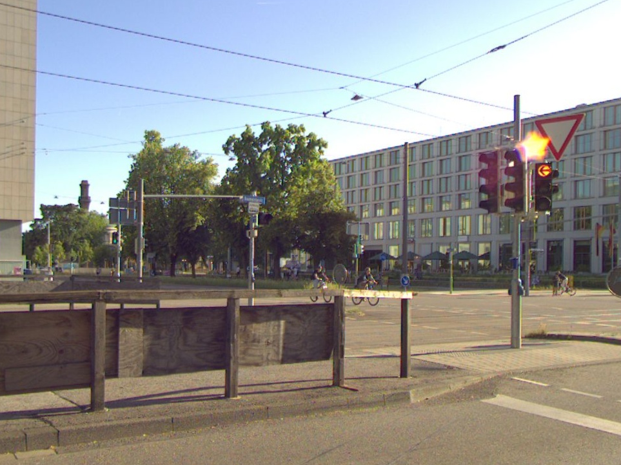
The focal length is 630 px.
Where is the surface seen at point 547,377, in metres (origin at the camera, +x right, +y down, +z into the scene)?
(3.10, 1.85, 8.80)

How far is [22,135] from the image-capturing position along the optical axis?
37.2m

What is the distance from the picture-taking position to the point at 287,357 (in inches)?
270

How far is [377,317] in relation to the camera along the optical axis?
1785 cm

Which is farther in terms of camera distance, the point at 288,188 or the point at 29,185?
the point at 288,188

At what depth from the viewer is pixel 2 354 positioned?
16.5 ft

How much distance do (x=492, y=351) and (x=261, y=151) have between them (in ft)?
179

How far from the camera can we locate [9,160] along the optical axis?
3663 cm

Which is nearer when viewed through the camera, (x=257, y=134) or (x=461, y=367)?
(x=461, y=367)

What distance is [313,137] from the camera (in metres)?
69.6

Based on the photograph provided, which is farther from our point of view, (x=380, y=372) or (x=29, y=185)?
(x=29, y=185)

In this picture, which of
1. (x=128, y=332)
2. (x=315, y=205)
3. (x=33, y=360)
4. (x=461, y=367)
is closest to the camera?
(x=33, y=360)

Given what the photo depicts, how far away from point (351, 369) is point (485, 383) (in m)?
1.64

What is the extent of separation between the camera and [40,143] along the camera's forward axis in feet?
118

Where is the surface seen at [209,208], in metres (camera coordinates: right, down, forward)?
(-11.47, -2.56, 70.46)

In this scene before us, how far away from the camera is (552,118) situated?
38.3ft

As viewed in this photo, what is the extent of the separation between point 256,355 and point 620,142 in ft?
294

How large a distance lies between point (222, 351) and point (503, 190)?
305 inches

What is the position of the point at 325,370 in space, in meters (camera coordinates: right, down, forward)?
(0.16, 1.66, 7.93)

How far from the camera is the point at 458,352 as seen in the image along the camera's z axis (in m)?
10.4

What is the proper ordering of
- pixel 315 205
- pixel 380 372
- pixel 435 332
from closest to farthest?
1. pixel 380 372
2. pixel 435 332
3. pixel 315 205

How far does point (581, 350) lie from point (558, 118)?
3815 mm

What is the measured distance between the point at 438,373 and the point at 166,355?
12.6 feet
